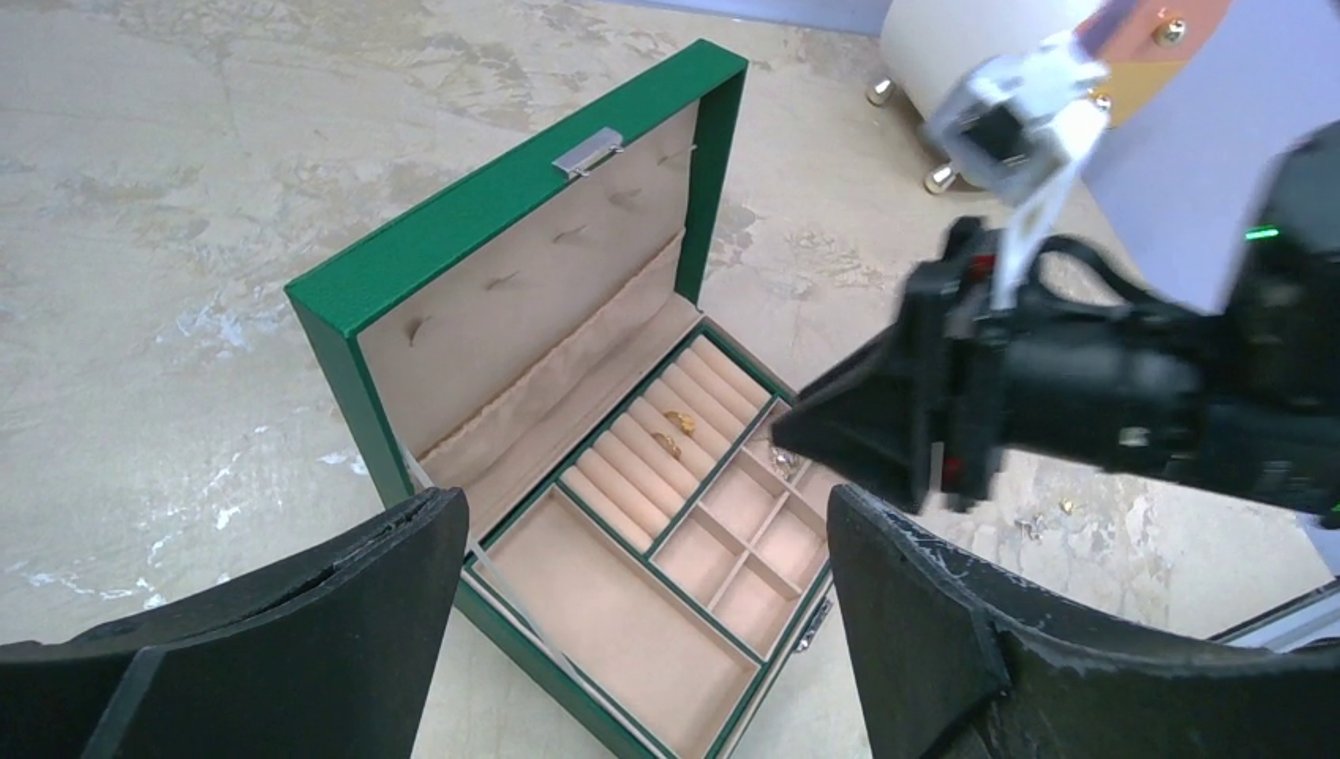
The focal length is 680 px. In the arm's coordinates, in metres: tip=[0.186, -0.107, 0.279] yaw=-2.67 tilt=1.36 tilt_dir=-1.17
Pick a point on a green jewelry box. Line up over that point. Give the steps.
Green jewelry box: at (542, 383)
Spot straight below the gripper: (515, 656)
Gap right in the picture ≈ -0.008 m (as if seen from straight overhead; perspective puts the point's pixel right of the landing spot)
Gap up in the picture ≈ 0.121 m
Picture right, in the arm's axes = (cos(yaw), sin(yaw)) = (cos(-2.67), sin(-2.67)) = (-0.891, -0.454)
Picture up, in the arm's axes = (-sin(yaw), cos(yaw)) = (0.454, -0.891)
Move = gap right × picture right + gap up × picture up = -0.008 × (-0.891, -0.454) + 0.121 × (0.454, -0.891) = (0.062, -0.104) m
Goal = tip + move = (0.186, -0.107) + (0.062, -0.104) = (0.248, -0.211) m
Distance to move = √(0.062² + (-0.104)²) = 0.121 m
Lined up already (within 0.02 m)? 0.121 ≥ 0.02, so no
